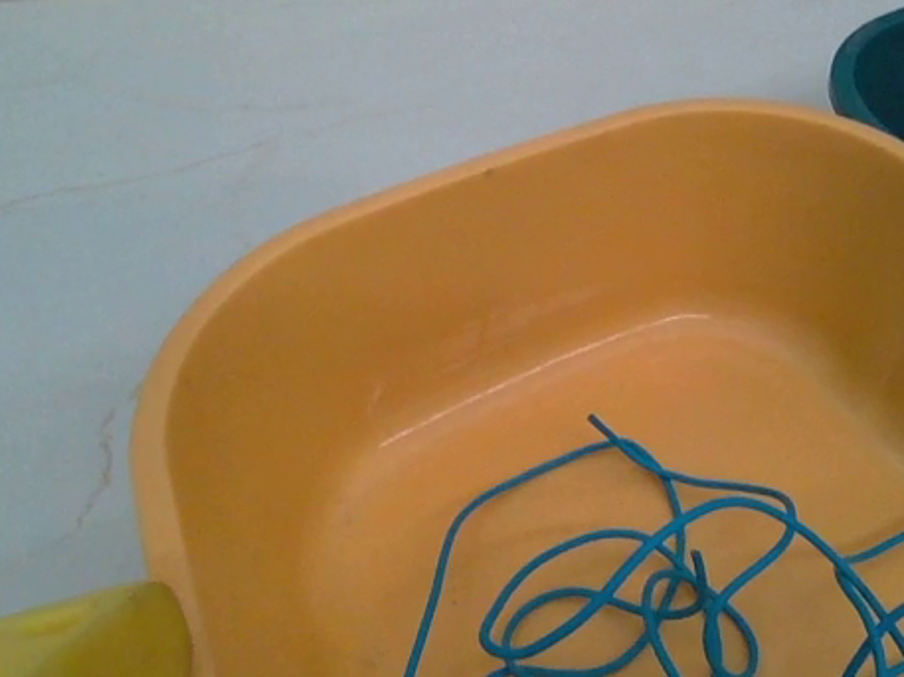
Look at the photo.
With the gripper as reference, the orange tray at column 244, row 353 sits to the left.
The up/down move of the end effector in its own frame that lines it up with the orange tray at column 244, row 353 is 6 millimeters up.
